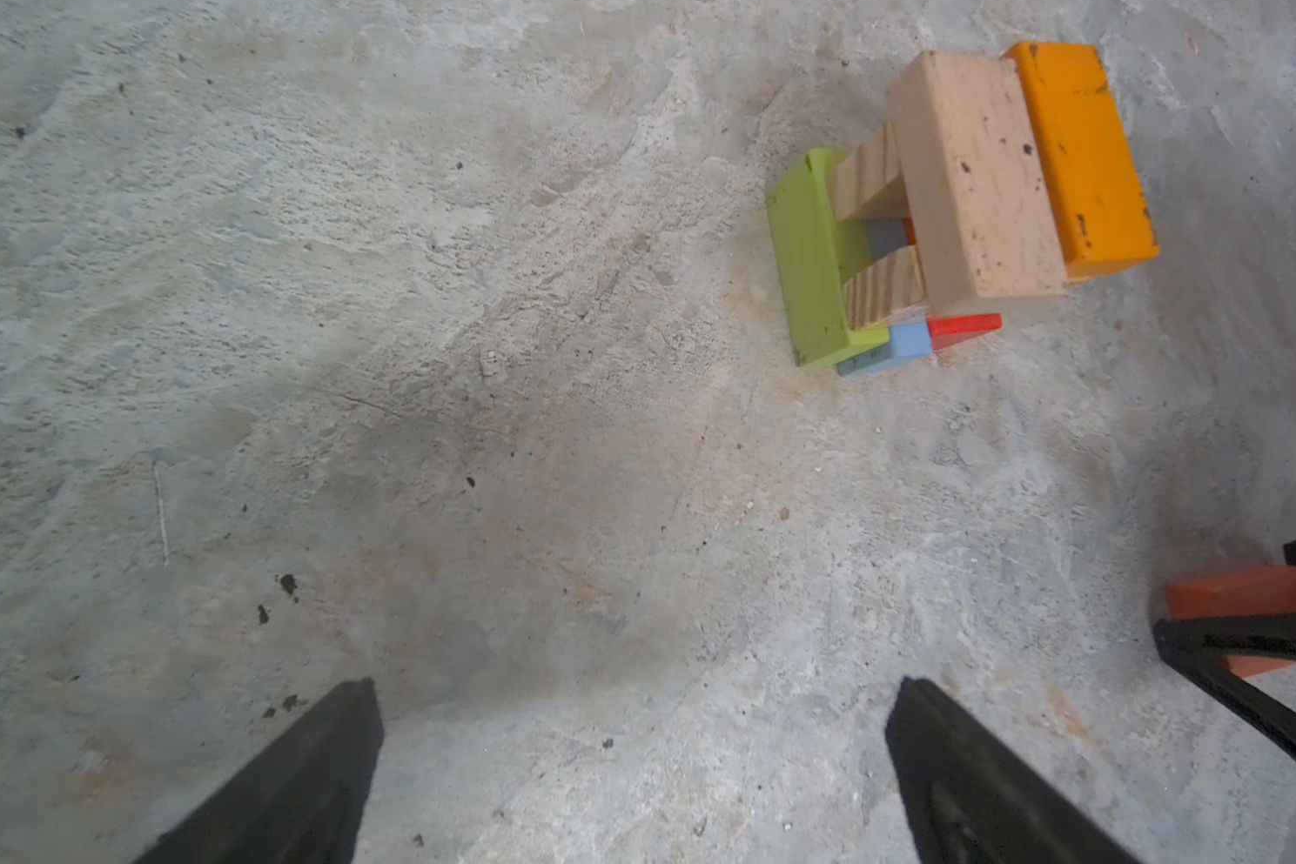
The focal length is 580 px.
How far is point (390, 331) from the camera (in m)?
0.168
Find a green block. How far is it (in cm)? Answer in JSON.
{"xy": [823, 252], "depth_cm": 18.2}
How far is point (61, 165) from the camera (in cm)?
15.5
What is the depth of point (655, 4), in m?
0.215
